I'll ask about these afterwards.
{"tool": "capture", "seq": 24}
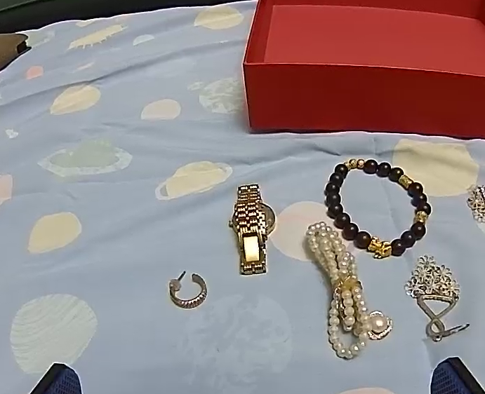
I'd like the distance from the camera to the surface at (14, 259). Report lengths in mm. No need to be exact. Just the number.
224

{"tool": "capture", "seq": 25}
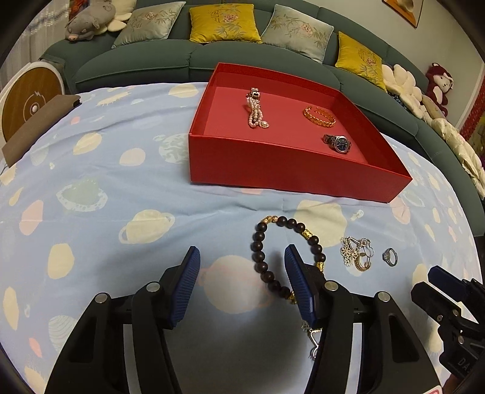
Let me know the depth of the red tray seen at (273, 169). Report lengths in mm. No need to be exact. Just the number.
143

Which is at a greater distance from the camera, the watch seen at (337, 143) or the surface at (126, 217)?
watch seen at (337, 143)

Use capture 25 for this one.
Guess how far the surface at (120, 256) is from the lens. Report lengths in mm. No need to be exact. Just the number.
109

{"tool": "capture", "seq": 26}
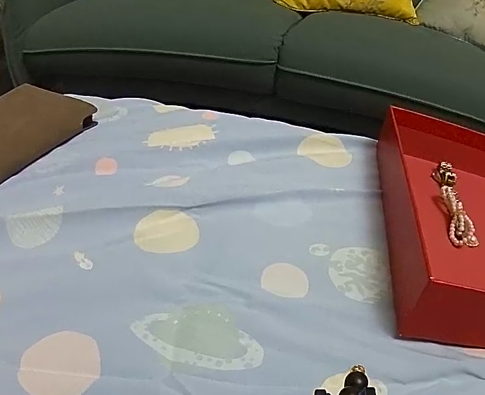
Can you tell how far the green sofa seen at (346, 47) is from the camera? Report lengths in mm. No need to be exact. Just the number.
855

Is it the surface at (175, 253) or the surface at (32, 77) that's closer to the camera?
surface at (175, 253)

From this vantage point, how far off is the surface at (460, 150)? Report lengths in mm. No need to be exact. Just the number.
379

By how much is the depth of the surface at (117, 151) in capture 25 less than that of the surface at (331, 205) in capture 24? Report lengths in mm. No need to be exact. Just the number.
60

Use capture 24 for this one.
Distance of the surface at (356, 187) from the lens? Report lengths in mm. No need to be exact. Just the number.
239

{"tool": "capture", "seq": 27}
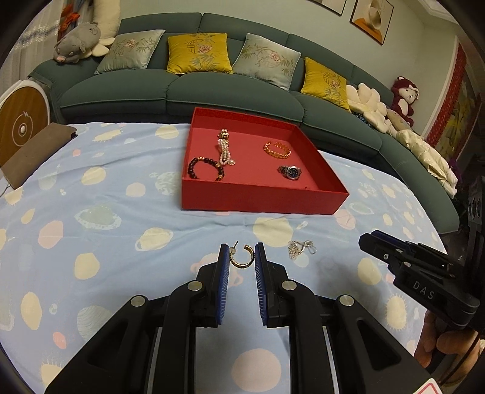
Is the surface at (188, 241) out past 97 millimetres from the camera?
yep

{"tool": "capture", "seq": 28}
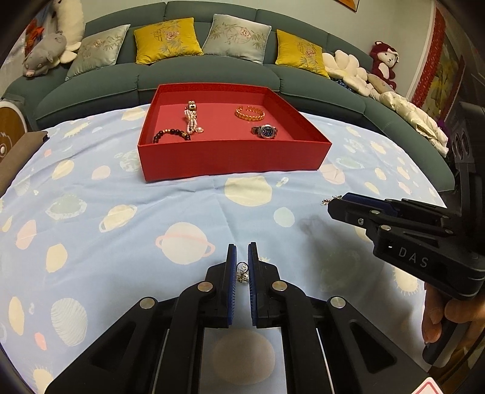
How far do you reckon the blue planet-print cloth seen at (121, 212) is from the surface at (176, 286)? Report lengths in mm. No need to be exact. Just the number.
96

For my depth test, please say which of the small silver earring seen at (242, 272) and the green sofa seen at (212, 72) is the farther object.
green sofa

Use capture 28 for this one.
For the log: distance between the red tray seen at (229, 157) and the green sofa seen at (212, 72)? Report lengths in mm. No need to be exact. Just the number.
763

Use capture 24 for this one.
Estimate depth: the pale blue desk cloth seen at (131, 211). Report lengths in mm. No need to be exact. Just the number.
241

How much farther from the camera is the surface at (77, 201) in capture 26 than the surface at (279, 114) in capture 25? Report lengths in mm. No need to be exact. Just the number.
40

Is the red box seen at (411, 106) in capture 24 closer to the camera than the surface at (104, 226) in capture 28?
nope

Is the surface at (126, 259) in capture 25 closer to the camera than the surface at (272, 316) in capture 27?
nope

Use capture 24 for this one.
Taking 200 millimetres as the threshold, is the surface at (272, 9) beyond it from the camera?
yep

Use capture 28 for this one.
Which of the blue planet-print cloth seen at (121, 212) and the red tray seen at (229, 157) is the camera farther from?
red tray

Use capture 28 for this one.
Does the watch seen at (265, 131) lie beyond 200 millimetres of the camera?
yep

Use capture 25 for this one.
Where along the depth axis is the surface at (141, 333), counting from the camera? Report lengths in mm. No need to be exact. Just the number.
47

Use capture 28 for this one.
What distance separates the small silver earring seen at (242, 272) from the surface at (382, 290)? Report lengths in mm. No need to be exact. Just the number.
163

